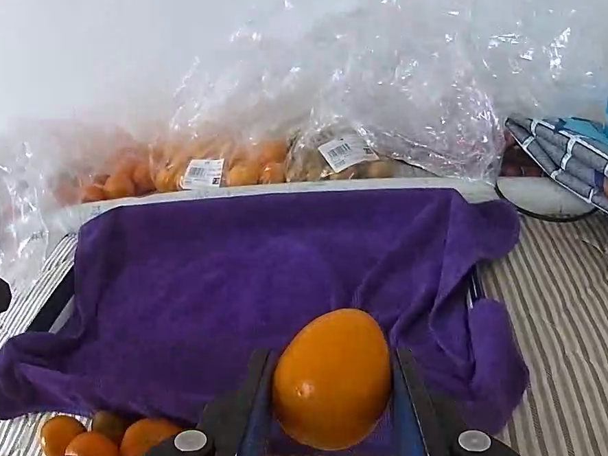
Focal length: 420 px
For horizontal centring in the photo, must the purple towel at column 180, row 286 travel left or right?
right
To reach where the purple towel at column 180, row 286 sits, must the orange at column 329, row 388 move closer to the camera or farther from the camera?
farther
In this gripper camera view, is the orange at column 329, row 388 too wide to fit between fingers that open to 0.05 meters? Write 1 for yes and 0 for no.
0
Would a person carrying the orange at column 329, row 388 over to the purple towel at column 180, row 286 have to move it toward the right or the left side of the photo?
left
